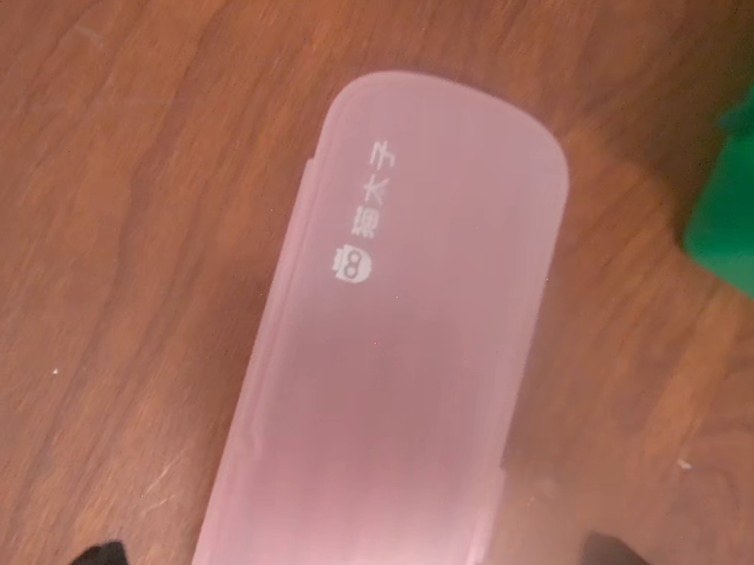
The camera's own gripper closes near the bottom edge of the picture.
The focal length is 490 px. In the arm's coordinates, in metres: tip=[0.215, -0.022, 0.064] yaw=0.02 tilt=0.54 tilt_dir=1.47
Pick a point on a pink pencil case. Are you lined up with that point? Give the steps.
Pink pencil case: at (361, 478)
Going straight down, the gripper lands at: (348, 487)
Gap right in the picture ≈ 0.003 m
Gap up in the picture ≈ 0.002 m
Picture right, in the arm's axes = (cos(yaw), sin(yaw)) = (cos(0.02), sin(0.02)) = (1.000, 0.020)
Picture up, in the arm's axes = (-sin(yaw), cos(yaw)) = (-0.020, 1.000)
Move = gap right × picture right + gap up × picture up = 0.003 × (1.000, 0.020) + 0.002 × (-0.020, 1.000) = (0.003, 0.002) m
New position = tip + move = (0.215, -0.022) + (0.003, 0.002) = (0.218, -0.020) m
Length of the move = √(0.003² + 0.002²) = 0.004 m
Lined up (within 0.02 m)? 0.004 < 0.02, so yes
